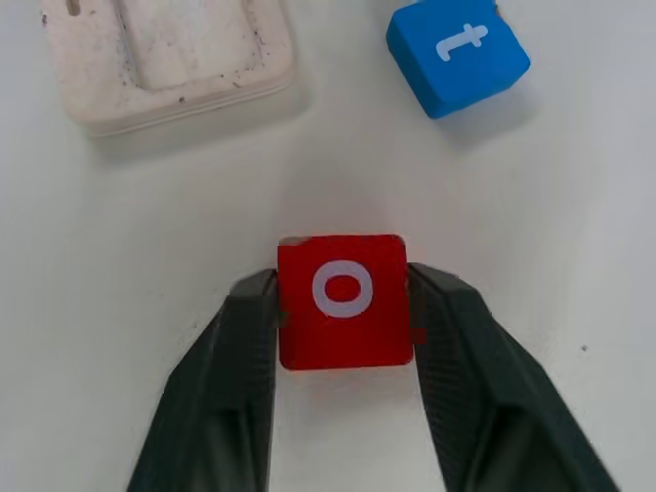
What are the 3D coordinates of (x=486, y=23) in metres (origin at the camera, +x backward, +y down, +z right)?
(-0.113, -0.063, 0.047)

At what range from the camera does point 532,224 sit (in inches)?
4.41

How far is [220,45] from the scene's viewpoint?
0.11 metres

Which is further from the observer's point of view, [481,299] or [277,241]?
[277,241]

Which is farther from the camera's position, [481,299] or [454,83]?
[454,83]

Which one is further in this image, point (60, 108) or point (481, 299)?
point (60, 108)

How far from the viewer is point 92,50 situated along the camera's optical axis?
10.8cm

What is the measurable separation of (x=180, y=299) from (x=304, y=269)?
1.35 inches

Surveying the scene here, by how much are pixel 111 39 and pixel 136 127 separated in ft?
0.08

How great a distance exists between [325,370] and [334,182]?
49 mm

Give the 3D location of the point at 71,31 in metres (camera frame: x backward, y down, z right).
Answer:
(-0.108, -0.058, -0.068)

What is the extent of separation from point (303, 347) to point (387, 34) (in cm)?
9.1

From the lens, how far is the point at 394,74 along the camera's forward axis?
0.12 metres

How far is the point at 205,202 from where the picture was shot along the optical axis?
0.11 metres

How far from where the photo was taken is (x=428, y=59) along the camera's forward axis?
0.11m

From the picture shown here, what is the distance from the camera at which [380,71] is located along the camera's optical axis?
4.59 inches

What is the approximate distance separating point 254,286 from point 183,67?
0.222 ft

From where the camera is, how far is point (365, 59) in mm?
117

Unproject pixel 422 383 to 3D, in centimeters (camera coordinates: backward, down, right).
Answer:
(-8.6, 2.9, 2.1)

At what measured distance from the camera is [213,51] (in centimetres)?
11.2
